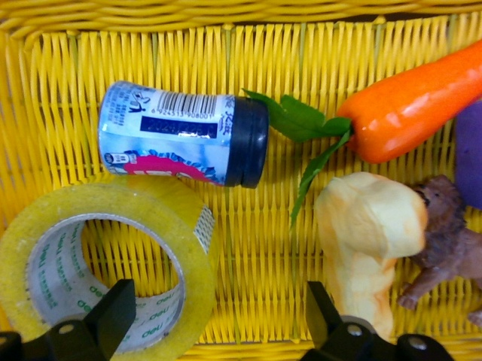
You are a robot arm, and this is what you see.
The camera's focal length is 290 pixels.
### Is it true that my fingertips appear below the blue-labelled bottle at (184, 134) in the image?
yep

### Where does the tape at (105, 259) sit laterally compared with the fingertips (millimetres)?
left 84mm

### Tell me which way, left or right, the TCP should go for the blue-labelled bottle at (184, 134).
left

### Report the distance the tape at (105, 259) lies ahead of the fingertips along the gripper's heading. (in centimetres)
3.9cm

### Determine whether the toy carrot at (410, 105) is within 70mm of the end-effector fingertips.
nope

